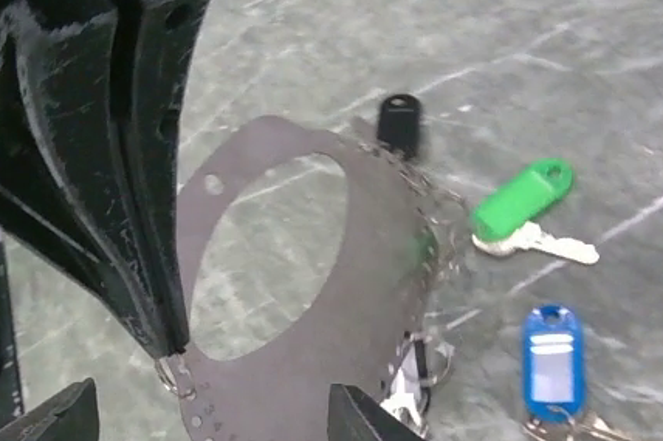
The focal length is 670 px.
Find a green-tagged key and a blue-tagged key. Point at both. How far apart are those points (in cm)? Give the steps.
Green-tagged key: pixel (539, 186), depth: about 29.6 cm
Blue-tagged key: pixel (553, 330), depth: about 27.2 cm
Gap in the image plane: about 6.3 cm
Depth gap = 29.6 - 27.2 = 2.4 cm
Distance = sqrt(gap in the image plane^2 + depth gap^2) = sqrt(6.3^2 + 2.4^2) = 6.7 cm
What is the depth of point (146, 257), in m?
0.20
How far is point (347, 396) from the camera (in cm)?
13.4
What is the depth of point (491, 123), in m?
0.33
